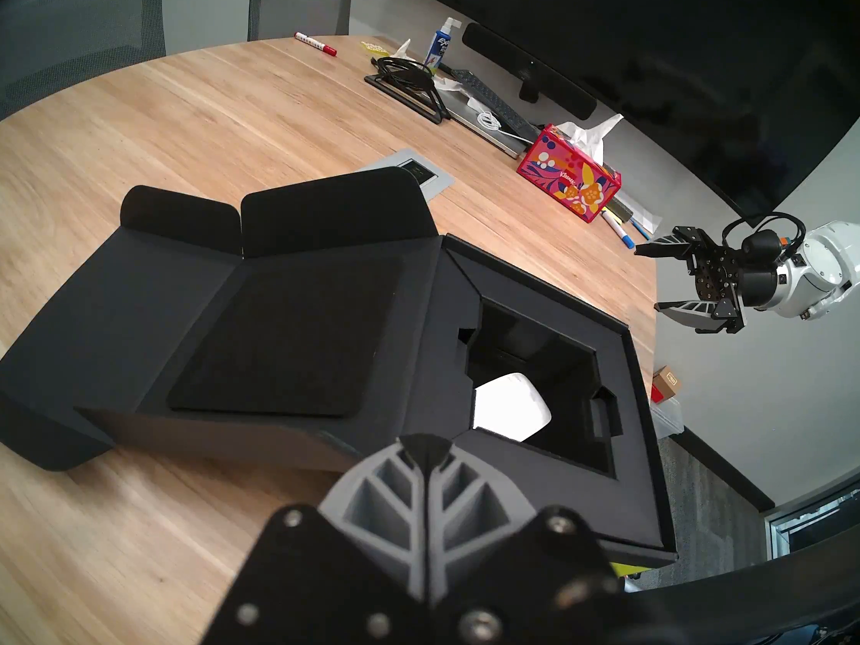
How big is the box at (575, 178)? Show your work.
Real span ≈ 22.4 cm
Endpoints: (532, 146), (607, 201)
Apparent span = √((607 − 532)² + (201 − 146)²) = 93 px
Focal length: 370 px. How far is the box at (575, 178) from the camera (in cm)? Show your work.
Distance from the camera = focal length × real span ÷ apparent span = 370 × 22.4 ÷ 93 = 89.1 cm
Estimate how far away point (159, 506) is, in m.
0.249
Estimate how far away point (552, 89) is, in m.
1.034
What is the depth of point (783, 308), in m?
0.421
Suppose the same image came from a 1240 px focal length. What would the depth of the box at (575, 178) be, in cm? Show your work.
Distance from the camera = focal length × real span ÷ apparent span = 1240 × 22.4 ÷ 93 = 298.7 cm
